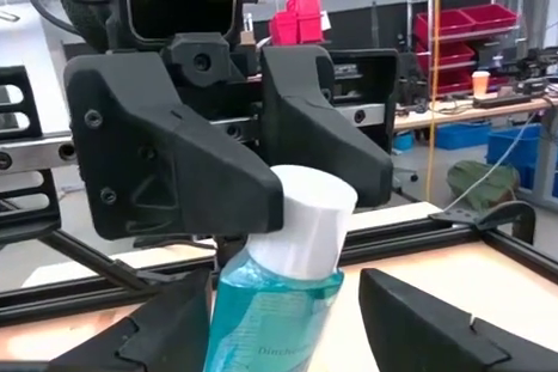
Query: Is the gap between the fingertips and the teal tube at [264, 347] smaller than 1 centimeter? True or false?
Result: False
